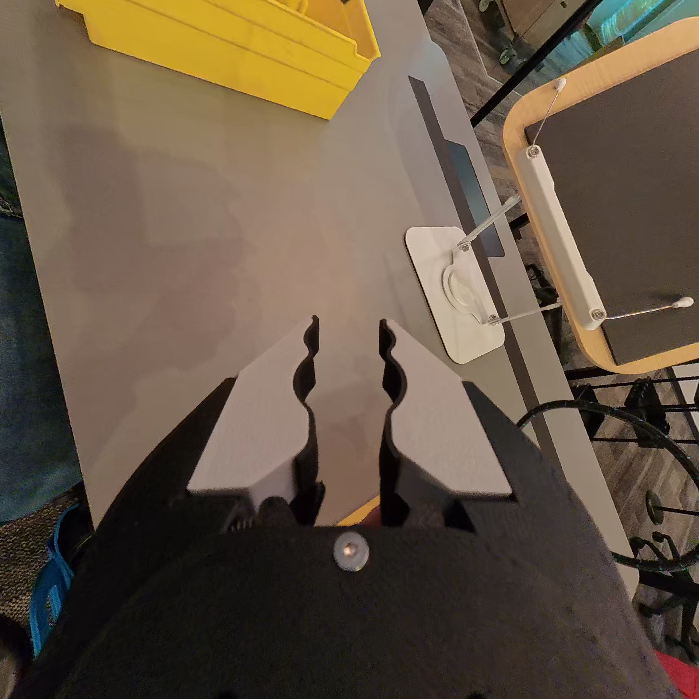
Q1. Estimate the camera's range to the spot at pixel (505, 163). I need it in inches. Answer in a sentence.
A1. Measured from the camera, the spot at pixel (505, 163) is 95.7 in away.

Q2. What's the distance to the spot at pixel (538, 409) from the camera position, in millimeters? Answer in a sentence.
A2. The spot at pixel (538, 409) has a depth from the camera of 261 mm.

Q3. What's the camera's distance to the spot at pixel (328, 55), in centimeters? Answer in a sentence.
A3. From where the picture was taken, the spot at pixel (328, 55) is about 33.2 cm away.

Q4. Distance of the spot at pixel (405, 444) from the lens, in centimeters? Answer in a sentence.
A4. The spot at pixel (405, 444) sits 7.3 cm from the camera.

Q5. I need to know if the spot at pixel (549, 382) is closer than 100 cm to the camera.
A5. Yes.

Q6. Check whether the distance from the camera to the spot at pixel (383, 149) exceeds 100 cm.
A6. No.

